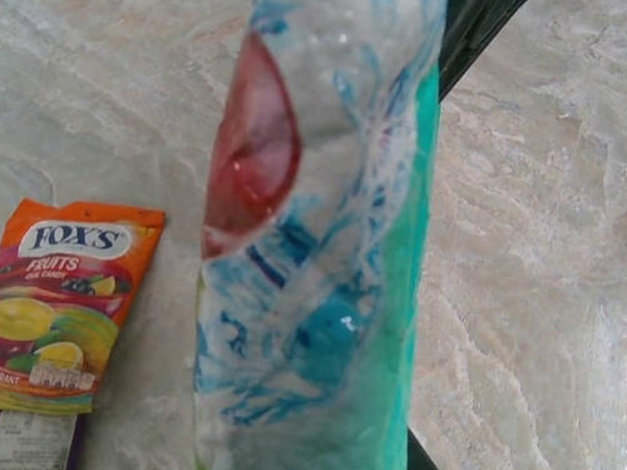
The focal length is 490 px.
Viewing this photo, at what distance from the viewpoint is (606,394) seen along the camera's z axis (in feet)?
0.965

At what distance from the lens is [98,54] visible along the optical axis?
49.3cm

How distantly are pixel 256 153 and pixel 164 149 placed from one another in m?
0.393

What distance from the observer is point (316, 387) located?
2.44 inches

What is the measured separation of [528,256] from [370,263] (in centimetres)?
31.1

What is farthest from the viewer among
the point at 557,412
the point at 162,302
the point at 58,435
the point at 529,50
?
the point at 529,50

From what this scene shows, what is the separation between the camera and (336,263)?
60mm

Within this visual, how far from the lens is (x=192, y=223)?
0.393 meters

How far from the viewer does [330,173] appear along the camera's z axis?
2.31 inches

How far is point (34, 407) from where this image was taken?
0.315 meters

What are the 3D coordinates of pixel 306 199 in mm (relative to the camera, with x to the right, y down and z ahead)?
(-1, -4, 59)

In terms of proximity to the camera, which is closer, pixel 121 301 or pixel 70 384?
pixel 70 384

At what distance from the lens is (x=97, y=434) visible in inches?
13.16

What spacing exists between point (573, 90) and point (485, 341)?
8.54 inches

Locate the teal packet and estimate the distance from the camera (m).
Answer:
(320, 298), 0.061 m

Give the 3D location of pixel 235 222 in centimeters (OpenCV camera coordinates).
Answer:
(-1.0, -0.2, 6.2)

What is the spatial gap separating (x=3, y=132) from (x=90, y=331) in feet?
0.851

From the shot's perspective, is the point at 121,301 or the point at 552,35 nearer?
the point at 121,301
